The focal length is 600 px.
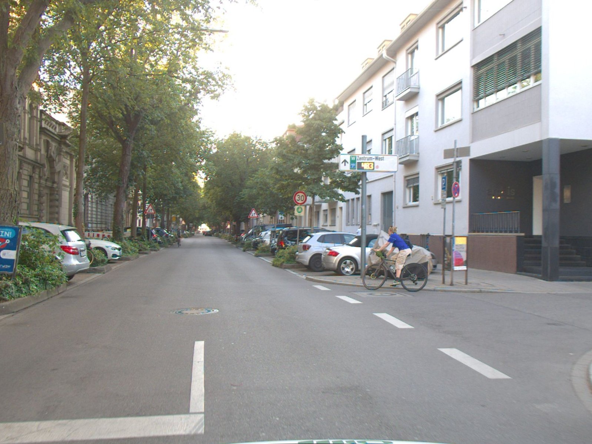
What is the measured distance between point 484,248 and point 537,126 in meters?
4.98

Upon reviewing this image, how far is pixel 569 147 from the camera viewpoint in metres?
19.1

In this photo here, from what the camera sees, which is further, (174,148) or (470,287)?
(174,148)

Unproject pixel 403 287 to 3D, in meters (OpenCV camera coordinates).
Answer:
(2.75, 1.61, 15.23)

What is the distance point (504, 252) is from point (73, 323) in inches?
585

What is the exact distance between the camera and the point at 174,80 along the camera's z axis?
782 inches

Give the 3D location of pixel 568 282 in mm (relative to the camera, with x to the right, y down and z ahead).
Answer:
(8048, 1690, 17391)

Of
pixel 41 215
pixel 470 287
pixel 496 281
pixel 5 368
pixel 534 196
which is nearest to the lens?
pixel 5 368

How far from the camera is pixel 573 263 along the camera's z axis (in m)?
19.5

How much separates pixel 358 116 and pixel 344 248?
2146 centimetres

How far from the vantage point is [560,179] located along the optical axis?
17.4 m

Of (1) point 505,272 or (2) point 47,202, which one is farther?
(2) point 47,202

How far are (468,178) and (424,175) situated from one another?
471cm

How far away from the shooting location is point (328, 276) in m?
20.7

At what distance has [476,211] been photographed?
2276 centimetres

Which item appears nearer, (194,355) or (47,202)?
(194,355)

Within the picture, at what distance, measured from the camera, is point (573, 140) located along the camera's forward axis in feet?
57.6

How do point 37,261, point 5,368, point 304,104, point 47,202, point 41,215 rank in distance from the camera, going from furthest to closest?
point 47,202 → point 41,215 → point 304,104 → point 37,261 → point 5,368

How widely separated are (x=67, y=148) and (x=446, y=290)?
1339 inches

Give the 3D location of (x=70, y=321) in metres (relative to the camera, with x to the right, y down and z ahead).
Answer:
(-3.80, 1.60, 10.19)

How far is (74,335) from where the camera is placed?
8.71 m

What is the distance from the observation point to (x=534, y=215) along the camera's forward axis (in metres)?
22.7

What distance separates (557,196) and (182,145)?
21.7 meters
